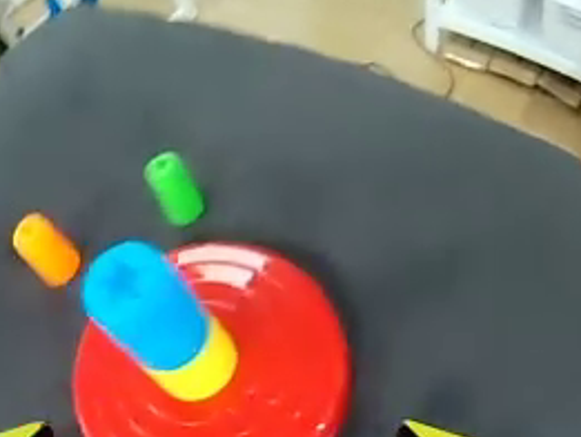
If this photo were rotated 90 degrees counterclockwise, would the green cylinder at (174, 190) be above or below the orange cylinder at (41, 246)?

Above.

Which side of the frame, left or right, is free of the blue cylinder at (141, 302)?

Right.

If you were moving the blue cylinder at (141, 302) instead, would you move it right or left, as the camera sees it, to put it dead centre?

Right.

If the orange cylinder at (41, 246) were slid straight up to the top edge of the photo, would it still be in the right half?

No.

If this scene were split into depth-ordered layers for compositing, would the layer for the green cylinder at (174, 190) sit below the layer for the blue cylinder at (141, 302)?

Yes.

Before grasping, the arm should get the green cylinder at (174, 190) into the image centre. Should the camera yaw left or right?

Left.

